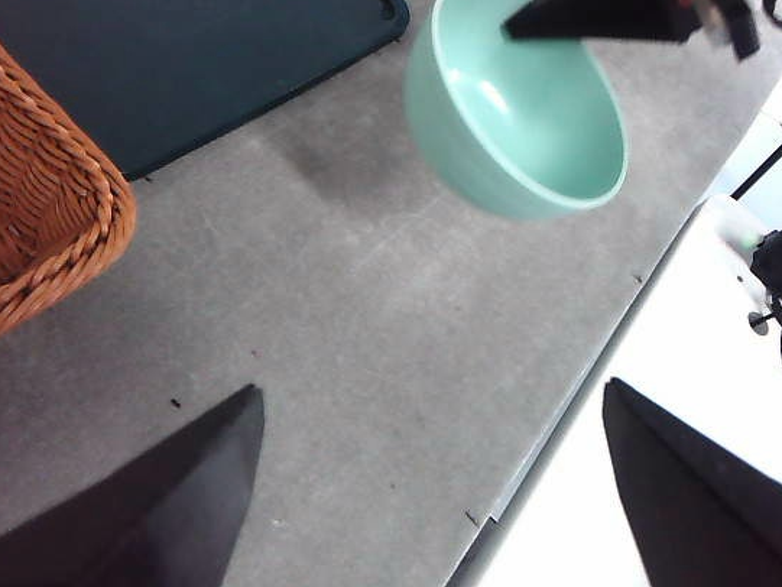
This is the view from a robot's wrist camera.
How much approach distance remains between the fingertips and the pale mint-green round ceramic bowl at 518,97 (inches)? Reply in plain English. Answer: The axial distance from the jaws to the pale mint-green round ceramic bowl at 518,97 is 11 inches.
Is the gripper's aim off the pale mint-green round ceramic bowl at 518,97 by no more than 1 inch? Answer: no
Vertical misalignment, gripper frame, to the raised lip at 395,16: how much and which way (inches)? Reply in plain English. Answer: In the end effector's frame, the raised lip at 395,16's up/down displacement from the approach line is 2 inches up.
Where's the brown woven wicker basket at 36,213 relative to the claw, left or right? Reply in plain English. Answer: Measured against the claw, the brown woven wicker basket at 36,213 lies left.
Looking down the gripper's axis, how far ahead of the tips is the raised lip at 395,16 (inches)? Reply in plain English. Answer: The remaining forward travel before the fingers are even with the raised lip at 395,16 is 16 inches.
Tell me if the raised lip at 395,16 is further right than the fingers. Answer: no
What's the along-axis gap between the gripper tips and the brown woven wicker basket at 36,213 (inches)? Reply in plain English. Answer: Ignoring sideways offset, the brown woven wicker basket at 36,213 is ahead of the fingertips along the tool axis by 7 inches.
